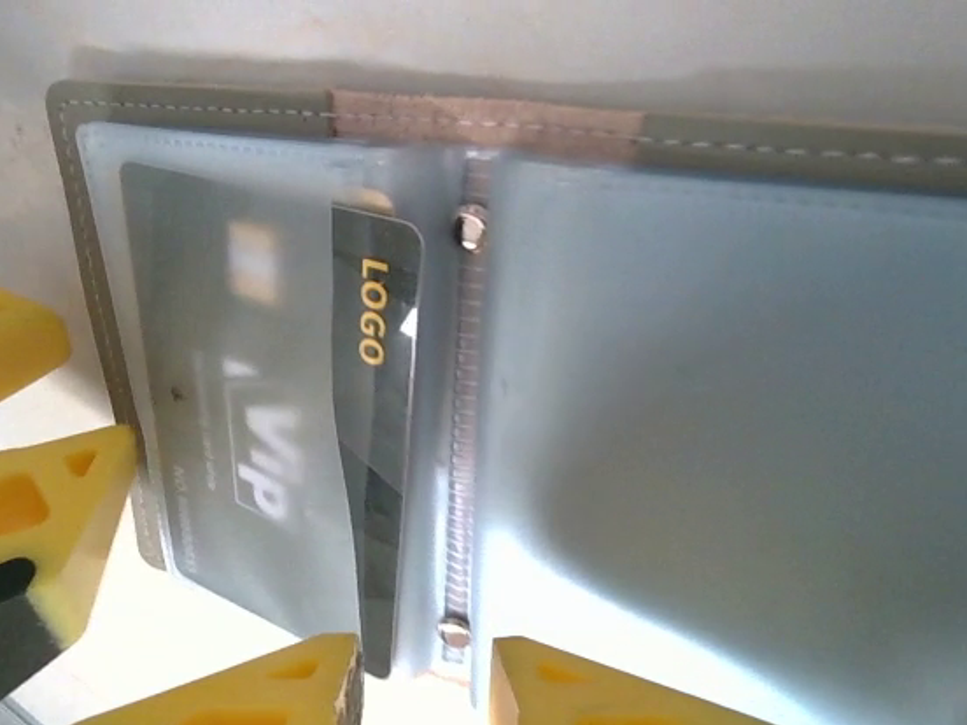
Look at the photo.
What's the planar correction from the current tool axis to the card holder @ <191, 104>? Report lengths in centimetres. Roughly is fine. Move the gripper 4 centimetres to the left and 7 centimetres up.
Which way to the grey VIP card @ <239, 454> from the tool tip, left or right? That's left.
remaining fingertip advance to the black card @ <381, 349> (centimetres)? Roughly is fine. That'd be 2 centimetres.
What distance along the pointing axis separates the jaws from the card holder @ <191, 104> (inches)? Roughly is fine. Around 2 inches forward.
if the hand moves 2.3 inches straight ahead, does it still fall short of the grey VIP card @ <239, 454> No
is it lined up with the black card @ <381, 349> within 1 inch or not No
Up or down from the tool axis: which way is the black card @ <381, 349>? In the gripper frame, pointing straight at the black card @ <381, 349> requires the gripper to move up.
